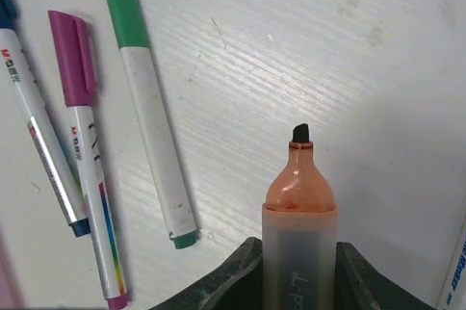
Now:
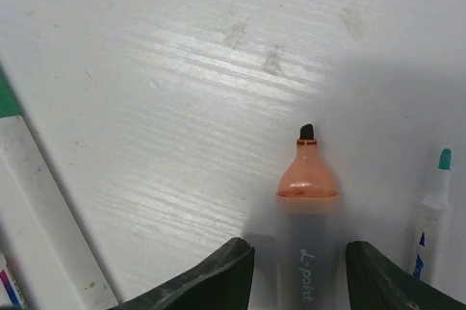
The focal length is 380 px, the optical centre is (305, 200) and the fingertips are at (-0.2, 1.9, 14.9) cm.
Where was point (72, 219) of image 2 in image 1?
[174, 145]
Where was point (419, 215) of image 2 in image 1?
out of view
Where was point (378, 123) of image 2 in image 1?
[456, 100]
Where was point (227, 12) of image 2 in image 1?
out of view
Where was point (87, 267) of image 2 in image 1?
[177, 189]
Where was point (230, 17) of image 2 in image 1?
out of view
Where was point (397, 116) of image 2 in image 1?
out of view
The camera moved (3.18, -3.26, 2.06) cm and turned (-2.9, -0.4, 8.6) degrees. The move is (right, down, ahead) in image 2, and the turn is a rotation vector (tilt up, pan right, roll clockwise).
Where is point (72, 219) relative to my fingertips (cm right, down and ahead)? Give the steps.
Match in image 1: (174, 145)
Lens distortion: small
With the camera's turn undone = (174, 145) rotated by (2.9, 0.4, -8.6) degrees = (168, 146)
Shift in x = 168 - 72 = 96 px
Pixels from centre = 168 - 305 = -137 px
Depth = (focal length * move right - pixels from centre * move ahead) / shift = (380 * 3.18 - (-137) * 2.06) / 96 = (1208.4 - (-282.22)) / 96 = 1490.62 / 96 = 15.5 cm
Right of the camera = (x - centre x) * depth / focal length = (72 - 305) * 15.5 / 380 = -9.5 cm
Down from the camera = (y - centre y) * depth / focal length = (219 - 200) * 15.5 / 380 = 0.8 cm
From the fingertips = (right, down, depth) - fingertips = (-9.5, 0.8, 15.5) - (-0.2, 1.9, 14.9) = (-9.3, -1.1, 0.6) cm
Between the fingers? no
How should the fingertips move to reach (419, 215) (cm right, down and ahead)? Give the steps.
Match in image 1: out of view, so can't triangulate
Depth by eye ~ 14.3 cm
Right of the camera = (x - centre x) * depth / focal length = (419 - 305) * 14.3 / 380 = 4.3 cm
Down from the camera = (y - centre y) * depth / focal length = (215 - 200) * 14.3 / 380 = 0.6 cm
From the fingertips = (right, down, depth) - fingertips = (4.3, 0.6, 14.3) - (-0.2, 1.9, 14.9) = (4.5, -1.3, -0.6) cm
Between the fingers? maybe
